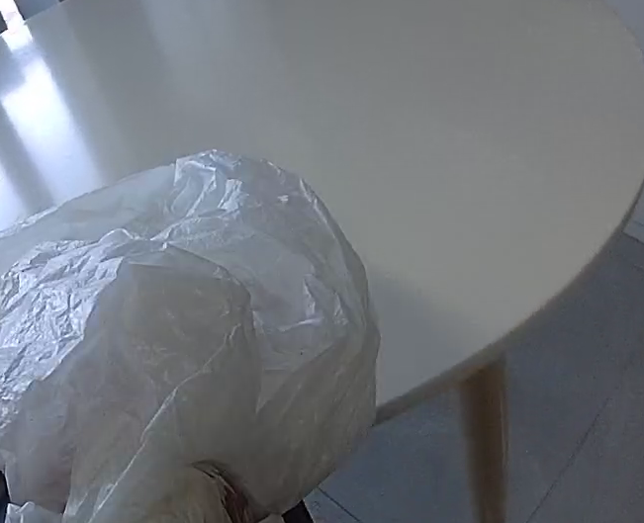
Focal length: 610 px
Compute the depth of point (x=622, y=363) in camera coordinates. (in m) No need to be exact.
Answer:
I'd say 1.07 metres.
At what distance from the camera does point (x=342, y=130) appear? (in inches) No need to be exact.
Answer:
Somewhere near 13 inches.
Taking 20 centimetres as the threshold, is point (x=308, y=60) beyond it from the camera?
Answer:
Yep
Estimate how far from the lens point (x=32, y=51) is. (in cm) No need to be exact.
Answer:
60 centimetres.
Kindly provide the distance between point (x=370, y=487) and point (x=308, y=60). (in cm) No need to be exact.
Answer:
The distance is about 75 centimetres.
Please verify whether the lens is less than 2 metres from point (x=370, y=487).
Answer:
Yep
